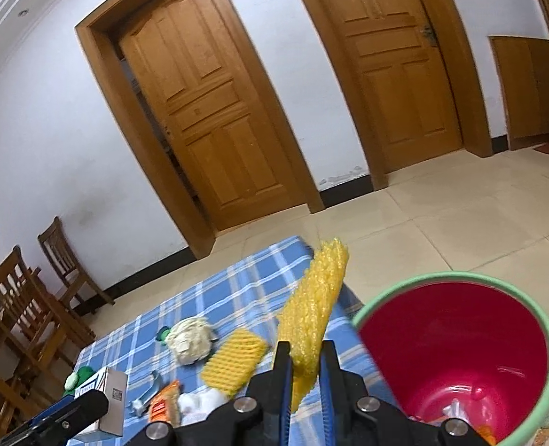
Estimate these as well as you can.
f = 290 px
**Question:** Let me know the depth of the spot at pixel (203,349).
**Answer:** 0.320 metres

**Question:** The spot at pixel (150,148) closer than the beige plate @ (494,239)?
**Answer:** I don't see the beige plate anywhere in the frame.

